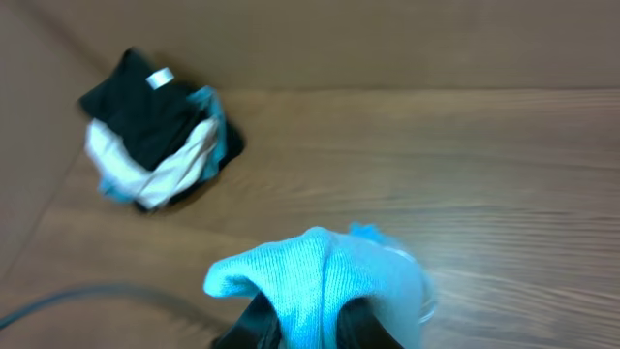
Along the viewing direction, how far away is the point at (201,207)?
67 centimetres.
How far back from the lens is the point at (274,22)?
60 centimetres.
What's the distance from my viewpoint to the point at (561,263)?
47 centimetres.
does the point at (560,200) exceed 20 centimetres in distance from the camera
Yes.
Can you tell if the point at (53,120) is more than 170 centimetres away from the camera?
No.
